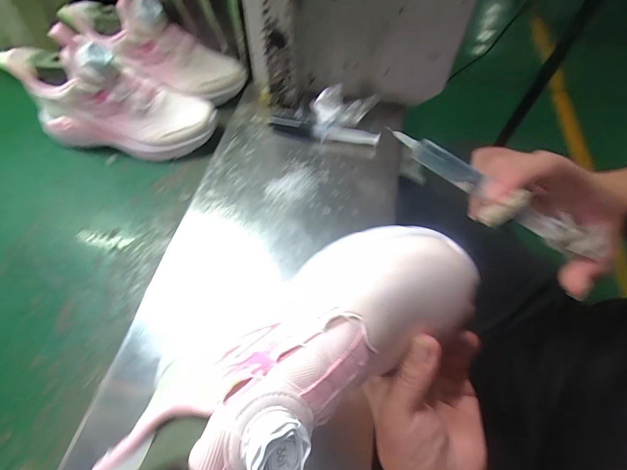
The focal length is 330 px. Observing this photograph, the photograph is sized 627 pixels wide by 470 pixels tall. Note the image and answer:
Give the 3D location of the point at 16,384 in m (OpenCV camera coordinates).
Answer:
(-0.278, 0.140, 0.312)

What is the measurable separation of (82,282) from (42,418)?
0.129m

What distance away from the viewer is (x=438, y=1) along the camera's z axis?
0.382 metres

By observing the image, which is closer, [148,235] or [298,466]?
[298,466]

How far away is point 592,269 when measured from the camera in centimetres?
21.2

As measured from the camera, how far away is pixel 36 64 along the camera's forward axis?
1.259 ft

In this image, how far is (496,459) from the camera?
0.259 meters

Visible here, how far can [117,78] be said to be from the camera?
15.51 inches

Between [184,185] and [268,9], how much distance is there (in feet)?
0.741

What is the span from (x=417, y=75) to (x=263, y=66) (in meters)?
0.197

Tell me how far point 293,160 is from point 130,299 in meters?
0.243

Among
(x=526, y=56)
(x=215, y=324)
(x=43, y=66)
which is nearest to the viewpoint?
(x=215, y=324)

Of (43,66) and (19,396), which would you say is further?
(43,66)

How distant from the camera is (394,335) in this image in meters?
0.192

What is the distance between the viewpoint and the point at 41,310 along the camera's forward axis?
346 mm

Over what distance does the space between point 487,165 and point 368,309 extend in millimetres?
147

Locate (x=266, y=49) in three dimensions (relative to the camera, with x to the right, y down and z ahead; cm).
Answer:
(-5.7, -22.2, 39.8)

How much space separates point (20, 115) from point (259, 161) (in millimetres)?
352

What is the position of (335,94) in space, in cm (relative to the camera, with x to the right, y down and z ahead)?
(2.8, -17.9, 42.5)

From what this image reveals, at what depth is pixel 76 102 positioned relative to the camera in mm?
401

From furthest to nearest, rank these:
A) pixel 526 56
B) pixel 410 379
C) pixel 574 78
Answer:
1. pixel 526 56
2. pixel 574 78
3. pixel 410 379

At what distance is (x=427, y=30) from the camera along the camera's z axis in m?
0.429

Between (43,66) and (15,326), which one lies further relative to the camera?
(43,66)
